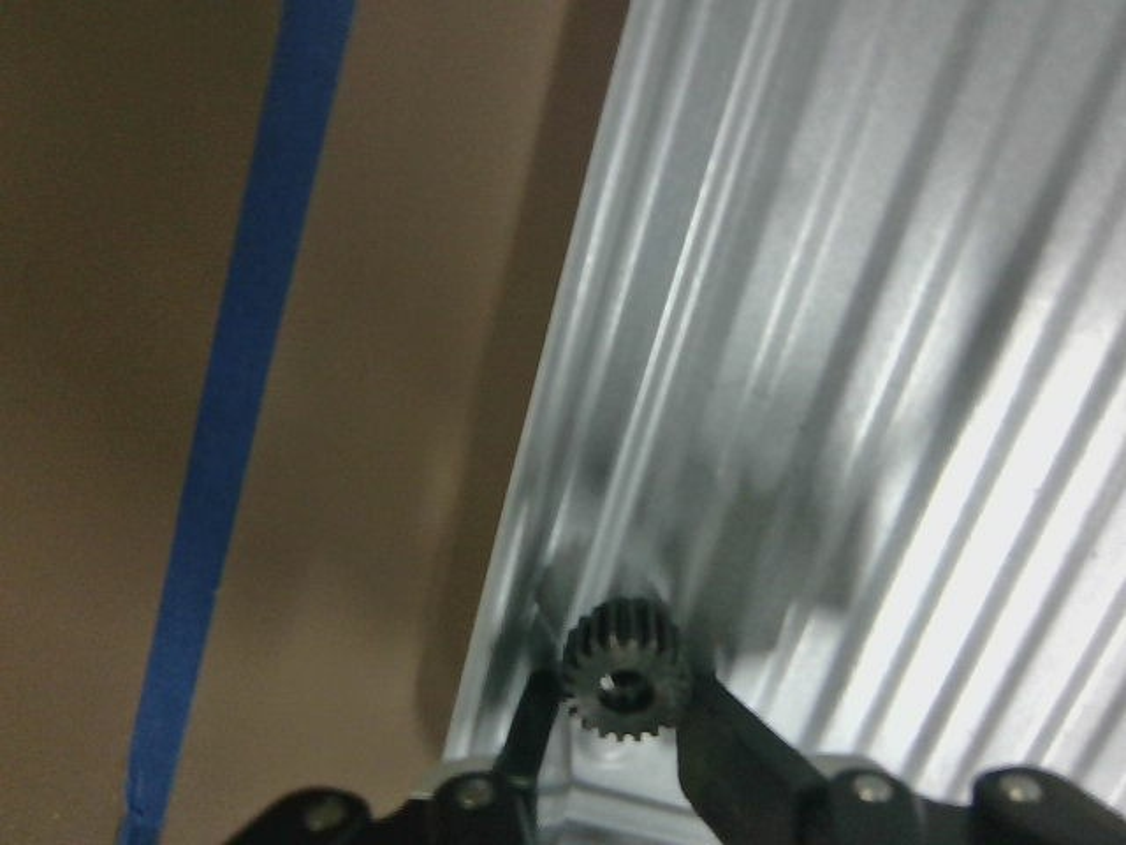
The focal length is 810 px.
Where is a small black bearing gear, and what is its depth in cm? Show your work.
Location: (627, 676)
Opposite edges: (626, 599), (626, 734)
Span in the image = 734 − 599 = 135 px
Physical span ≈ 2.4 cm
Distance from the camera = focal length × physical span / span in the image = 810 × 2.4 / 135 = 14.4 cm
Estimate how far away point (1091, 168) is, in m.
0.114
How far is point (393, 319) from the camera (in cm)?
12.9
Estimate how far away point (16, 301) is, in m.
0.133
